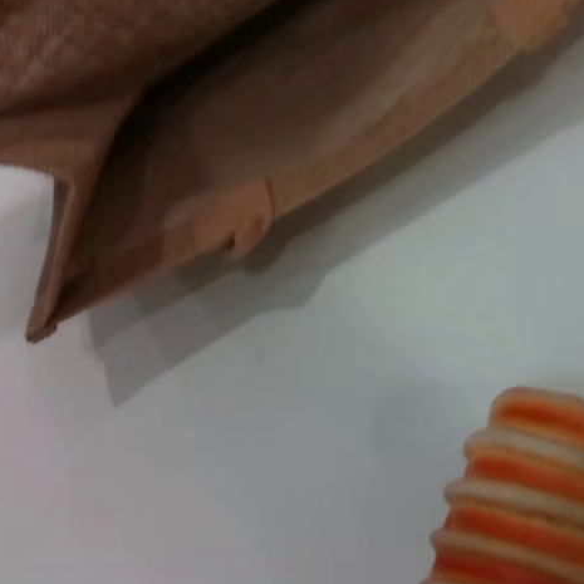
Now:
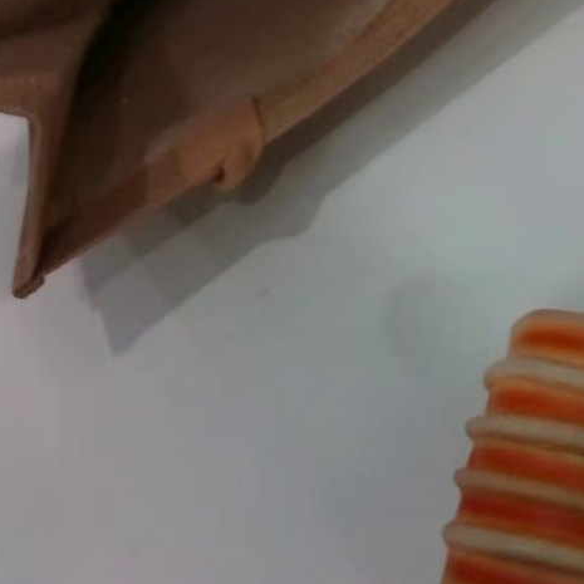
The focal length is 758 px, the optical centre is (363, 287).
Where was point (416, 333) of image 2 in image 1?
[403, 404]
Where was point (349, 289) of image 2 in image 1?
[343, 359]
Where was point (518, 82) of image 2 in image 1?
[510, 184]
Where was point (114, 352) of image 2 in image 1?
[114, 402]
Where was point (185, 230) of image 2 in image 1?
[191, 294]
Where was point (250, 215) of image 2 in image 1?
[255, 284]
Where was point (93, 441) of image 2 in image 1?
[83, 489]
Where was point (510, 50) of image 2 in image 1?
[505, 156]
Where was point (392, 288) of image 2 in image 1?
[383, 361]
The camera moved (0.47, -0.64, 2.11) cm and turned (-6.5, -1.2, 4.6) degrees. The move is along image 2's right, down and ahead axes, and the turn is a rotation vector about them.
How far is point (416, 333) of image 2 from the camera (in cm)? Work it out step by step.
Match in image 1: (403, 404)
Lens distortion: small
Without the rotation = (403, 404) rotated by (6.5, 1.2, -4.6) degrees = (424, 313)
Shift in y = 313 - 333 = -20 px
Pixels from centre = 313 - 287 = 26 px
Depth = (focal length * move down - pixels from centre * move ahead) / shift = (758 * (-0.64) - 26 * 2.11) / (-20) = (-485.12 - 54.86) / (-20) = -539.98 / (-20) = 27.0 cm
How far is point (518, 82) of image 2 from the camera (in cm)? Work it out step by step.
Match in image 1: (510, 184)
Lens distortion: small
Without the rotation = (510, 184) rotated by (6.5, 1.2, -4.6) degrees = (518, 82)
Shift in x = 518 - 518 = 0 px, too small to triangulate
Depth: about 29.6 cm
